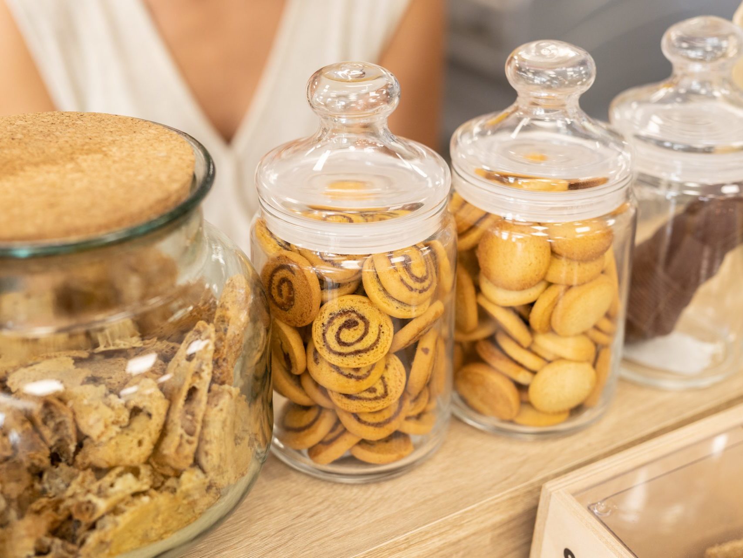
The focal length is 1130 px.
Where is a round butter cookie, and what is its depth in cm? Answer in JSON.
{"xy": [513, 255], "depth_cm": 60.9}
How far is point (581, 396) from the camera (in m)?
0.658
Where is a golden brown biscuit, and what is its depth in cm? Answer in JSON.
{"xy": [185, 400], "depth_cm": 52.6}
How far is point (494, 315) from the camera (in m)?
0.633
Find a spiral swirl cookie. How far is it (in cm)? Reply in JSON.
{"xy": [352, 332], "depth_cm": 57.0}
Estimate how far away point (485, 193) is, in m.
0.621
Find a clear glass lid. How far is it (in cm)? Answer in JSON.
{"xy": [352, 170], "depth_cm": 59.5}
